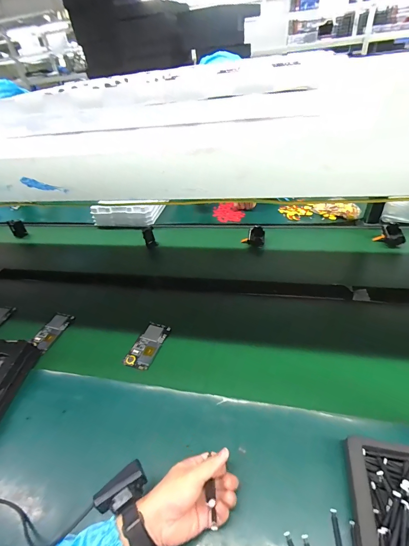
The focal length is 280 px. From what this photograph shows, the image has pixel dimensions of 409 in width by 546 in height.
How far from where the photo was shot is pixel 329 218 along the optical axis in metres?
0.979

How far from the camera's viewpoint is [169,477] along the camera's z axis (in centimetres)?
39.8

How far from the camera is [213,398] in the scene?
544 mm

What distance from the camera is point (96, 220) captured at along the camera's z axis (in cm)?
108.9

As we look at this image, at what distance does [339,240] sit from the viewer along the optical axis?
2.950ft

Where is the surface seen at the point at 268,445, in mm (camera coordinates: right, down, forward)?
(109, 292, 474)

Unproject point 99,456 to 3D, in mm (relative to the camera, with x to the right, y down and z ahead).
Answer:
(-188, 329, 500)

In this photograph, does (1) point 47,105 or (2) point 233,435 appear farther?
(2) point 233,435

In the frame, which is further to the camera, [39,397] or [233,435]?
[39,397]

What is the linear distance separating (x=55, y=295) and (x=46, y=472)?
68.0cm

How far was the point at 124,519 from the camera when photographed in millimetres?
358

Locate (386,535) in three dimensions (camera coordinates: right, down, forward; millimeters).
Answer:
(228, 329, 350)

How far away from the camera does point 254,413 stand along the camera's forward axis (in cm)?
51.5

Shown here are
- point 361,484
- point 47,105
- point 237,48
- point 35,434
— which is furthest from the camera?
point 237,48

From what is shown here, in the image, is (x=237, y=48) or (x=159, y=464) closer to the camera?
(x=159, y=464)

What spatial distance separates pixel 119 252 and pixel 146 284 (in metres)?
0.519

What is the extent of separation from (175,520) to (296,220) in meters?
0.902

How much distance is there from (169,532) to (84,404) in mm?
299

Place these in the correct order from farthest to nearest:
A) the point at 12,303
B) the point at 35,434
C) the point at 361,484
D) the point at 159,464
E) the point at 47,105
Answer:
the point at 12,303
the point at 35,434
the point at 159,464
the point at 361,484
the point at 47,105

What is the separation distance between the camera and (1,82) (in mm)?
1209

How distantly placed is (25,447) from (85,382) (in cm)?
14.5

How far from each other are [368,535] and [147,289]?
87.5 cm

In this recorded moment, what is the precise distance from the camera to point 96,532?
1.179 feet
